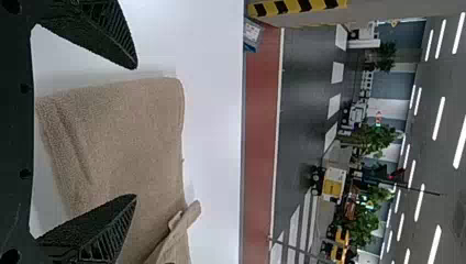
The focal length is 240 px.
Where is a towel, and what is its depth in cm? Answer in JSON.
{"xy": [112, 124], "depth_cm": 28.7}
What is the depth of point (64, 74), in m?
0.248
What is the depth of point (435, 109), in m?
7.154
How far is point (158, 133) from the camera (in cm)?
35.0
